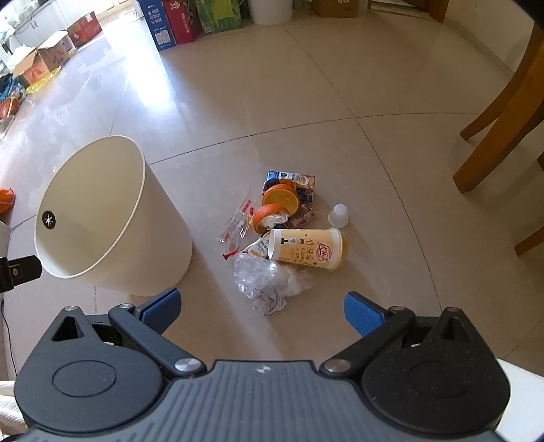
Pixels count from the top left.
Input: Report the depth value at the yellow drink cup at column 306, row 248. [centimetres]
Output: 44.1 cm
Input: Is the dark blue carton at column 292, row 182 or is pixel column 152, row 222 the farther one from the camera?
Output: The dark blue carton at column 292, row 182
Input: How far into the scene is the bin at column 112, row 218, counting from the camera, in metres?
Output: 0.497 m
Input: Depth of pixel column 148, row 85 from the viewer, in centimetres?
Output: 85.1 cm
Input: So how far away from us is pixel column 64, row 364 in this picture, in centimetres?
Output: 4.6 cm
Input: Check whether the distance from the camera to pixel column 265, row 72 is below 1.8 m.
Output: Yep
